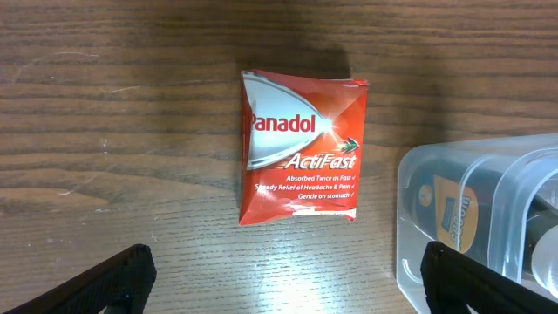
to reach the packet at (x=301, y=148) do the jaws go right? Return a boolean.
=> true
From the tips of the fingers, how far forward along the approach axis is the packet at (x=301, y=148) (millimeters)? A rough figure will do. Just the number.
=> 66
